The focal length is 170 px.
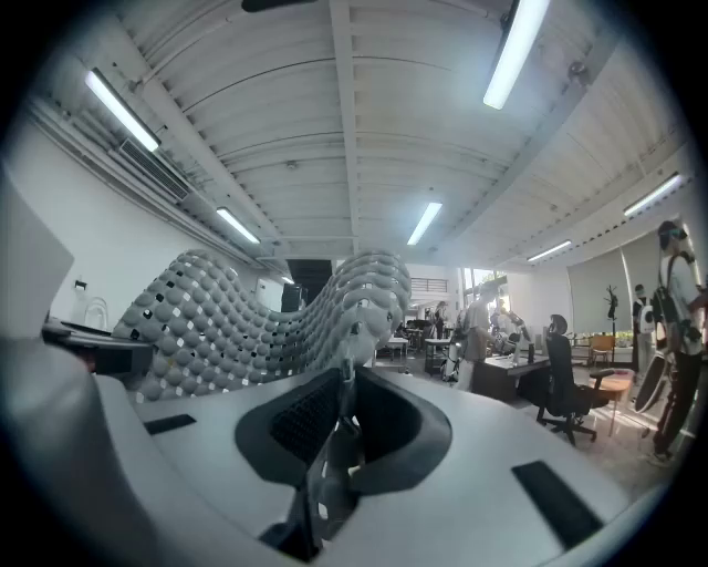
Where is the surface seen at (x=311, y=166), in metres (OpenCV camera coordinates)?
(-0.514, -1.468, 1.790)

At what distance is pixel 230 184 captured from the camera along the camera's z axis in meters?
1.807

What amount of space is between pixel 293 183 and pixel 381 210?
1.419 metres

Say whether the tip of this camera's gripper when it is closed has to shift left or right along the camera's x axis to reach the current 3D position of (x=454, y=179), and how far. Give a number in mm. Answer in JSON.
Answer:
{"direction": "right", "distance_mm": 1331}

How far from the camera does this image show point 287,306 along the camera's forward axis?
4.098 metres

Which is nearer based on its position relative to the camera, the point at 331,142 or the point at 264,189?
the point at 331,142

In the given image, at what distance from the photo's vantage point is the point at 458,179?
5.761ft

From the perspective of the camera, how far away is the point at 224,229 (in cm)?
304.0

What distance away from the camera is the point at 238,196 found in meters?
2.040

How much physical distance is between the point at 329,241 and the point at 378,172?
2.258m

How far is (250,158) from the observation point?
1565mm

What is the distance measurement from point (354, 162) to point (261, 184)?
1419 mm

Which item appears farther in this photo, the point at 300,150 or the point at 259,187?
the point at 259,187

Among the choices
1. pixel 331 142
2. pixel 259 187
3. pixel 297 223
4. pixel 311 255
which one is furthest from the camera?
pixel 311 255

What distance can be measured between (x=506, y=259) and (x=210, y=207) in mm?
6609

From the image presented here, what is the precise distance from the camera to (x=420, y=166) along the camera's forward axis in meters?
1.683

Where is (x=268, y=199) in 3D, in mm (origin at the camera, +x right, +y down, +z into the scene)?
(-1369, -1376, 2366)

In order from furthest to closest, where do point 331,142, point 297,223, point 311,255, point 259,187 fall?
1. point 311,255
2. point 297,223
3. point 259,187
4. point 331,142

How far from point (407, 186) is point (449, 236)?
5.181 feet

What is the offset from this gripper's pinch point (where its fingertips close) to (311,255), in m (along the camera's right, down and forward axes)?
(-1.034, -0.795, 3.985)

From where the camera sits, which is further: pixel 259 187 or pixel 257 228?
pixel 257 228

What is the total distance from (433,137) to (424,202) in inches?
42.23

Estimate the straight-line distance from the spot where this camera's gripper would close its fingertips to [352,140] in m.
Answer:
1.886

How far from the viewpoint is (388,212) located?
2.624 m

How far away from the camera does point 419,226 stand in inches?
93.96

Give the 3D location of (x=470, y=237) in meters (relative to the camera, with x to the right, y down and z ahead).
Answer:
(2.472, -0.991, 3.008)
